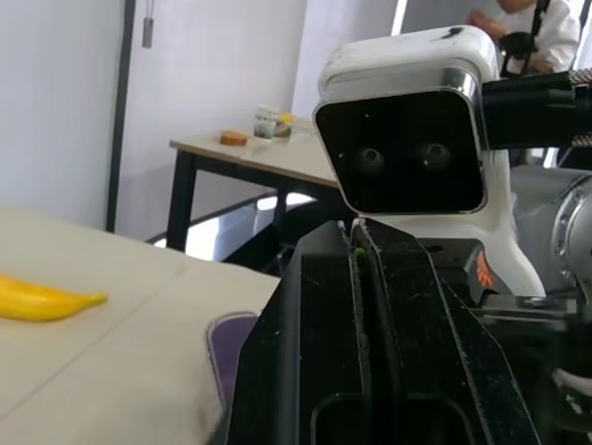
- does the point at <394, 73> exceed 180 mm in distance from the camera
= nope
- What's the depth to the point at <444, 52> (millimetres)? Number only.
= 128
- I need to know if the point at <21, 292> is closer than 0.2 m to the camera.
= nope
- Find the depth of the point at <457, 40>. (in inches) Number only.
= 5.1
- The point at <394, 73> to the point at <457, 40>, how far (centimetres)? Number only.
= 1.8
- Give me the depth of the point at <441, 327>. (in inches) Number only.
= 2.5
